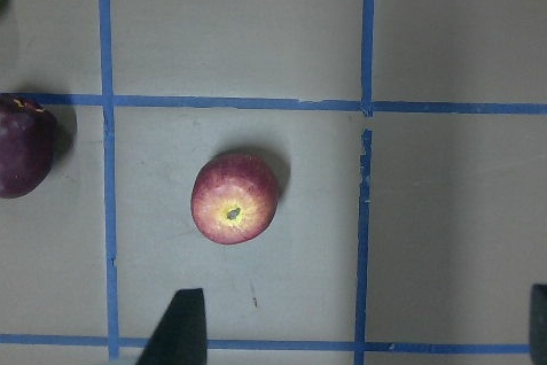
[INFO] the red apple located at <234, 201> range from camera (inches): 17.2
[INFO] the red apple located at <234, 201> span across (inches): 2.8
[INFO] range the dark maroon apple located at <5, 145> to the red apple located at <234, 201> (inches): 7.4
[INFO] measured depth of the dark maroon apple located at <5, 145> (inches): 16.8
